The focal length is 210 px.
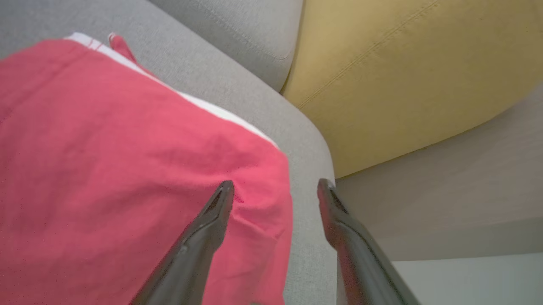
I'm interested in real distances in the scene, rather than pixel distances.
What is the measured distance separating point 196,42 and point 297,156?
0.640 ft

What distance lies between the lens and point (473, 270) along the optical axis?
1.696ft

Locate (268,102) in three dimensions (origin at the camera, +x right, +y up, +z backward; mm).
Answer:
(-5, 99, -307)

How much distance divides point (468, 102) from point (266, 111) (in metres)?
0.344

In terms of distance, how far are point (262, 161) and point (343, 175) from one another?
0.475 meters

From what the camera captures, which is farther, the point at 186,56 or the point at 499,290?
the point at 499,290

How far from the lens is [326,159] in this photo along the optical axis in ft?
1.168

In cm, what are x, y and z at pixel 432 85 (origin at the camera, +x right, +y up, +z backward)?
(25.9, 13.6, -33.0)

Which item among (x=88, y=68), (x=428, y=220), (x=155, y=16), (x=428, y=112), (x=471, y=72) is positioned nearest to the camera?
(x=88, y=68)

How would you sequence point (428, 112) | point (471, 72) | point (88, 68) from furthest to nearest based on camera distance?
point (428, 112) → point (471, 72) → point (88, 68)

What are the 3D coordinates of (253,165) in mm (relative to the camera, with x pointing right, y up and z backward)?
(-12, 2, -142)

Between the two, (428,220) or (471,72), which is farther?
(428,220)

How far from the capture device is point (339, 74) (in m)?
0.372

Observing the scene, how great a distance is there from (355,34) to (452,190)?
0.355 m

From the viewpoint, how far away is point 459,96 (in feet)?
1.098

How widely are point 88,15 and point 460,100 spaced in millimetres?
509

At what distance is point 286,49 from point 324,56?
0.274 feet

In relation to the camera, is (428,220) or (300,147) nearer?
(300,147)

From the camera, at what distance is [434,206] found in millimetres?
424

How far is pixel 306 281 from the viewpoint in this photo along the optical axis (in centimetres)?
22.5

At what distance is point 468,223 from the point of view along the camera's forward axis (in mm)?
366

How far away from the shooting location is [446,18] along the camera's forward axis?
0.264 metres

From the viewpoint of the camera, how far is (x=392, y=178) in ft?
1.698
